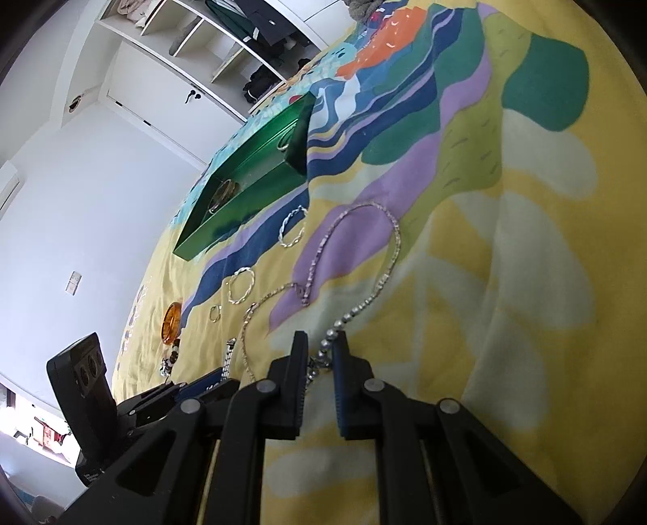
is point (461, 156) closer than 0.18 m to the camera
Write 1 for yes and 0 for no.
Answer: 1
Camera distance of point (223, 295)? Round it.
Answer: 0.25 m
Which one is farther, camera-wise: point (261, 294) or point (257, 90)?
Answer: Point (257, 90)
Say how far point (261, 294) is from point (257, 90). Round it.
Answer: 1.77 m
Let me know how far beyond point (407, 390) point (434, 80) sits along the viewing direction. Round it.
Answer: 0.05 m
Give the depth of point (385, 116) relative to the camera. Round it.
Answer: 0.17 m
I'd like to know the distance between point (461, 156) and point (407, 390). Round it.
Answer: 0.11 m
